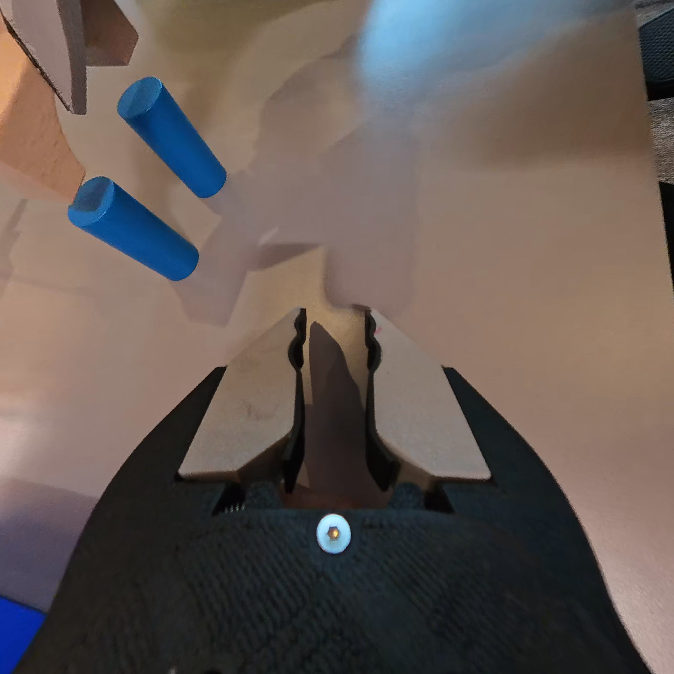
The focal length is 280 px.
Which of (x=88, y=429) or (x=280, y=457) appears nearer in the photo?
(x=280, y=457)

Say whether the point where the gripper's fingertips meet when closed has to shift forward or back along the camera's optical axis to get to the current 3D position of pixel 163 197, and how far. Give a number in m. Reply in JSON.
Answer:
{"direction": "forward", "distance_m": 0.069}

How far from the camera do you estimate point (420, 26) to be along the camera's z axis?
0.204 metres

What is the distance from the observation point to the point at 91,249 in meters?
0.226

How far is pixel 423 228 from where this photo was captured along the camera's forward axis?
0.163 metres

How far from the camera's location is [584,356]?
127 mm

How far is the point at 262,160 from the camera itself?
0.207 metres

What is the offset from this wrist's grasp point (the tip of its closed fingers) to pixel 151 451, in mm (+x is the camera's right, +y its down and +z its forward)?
(-44, 42, -85)

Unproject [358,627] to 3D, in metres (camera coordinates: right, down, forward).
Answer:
(0.003, 0.041, 0.040)

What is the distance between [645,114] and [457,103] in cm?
9.6

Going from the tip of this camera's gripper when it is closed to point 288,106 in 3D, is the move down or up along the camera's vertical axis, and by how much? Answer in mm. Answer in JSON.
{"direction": "up", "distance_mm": 161}

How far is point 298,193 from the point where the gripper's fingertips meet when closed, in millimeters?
95

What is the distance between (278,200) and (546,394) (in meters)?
0.191

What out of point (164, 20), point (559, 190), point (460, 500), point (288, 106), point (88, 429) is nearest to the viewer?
point (460, 500)

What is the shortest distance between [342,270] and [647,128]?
17.4 centimetres

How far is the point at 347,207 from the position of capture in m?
0.179

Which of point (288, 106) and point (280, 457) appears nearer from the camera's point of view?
point (280, 457)

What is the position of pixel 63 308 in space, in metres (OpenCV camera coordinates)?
(-0.209, -0.022, 0.216)

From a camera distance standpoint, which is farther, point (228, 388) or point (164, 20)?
point (164, 20)

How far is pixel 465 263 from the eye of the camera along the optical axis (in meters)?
0.152

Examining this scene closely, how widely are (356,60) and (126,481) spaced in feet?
0.939

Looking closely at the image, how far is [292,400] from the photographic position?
8.1cm

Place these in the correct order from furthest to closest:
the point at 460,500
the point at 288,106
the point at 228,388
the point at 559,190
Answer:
the point at 288,106 → the point at 559,190 → the point at 228,388 → the point at 460,500

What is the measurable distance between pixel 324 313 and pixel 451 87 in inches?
6.73

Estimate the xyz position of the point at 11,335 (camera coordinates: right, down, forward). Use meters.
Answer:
(-0.255, -0.001, 0.222)

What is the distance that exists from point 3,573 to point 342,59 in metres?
0.408

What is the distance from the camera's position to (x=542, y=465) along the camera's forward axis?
0.065 m
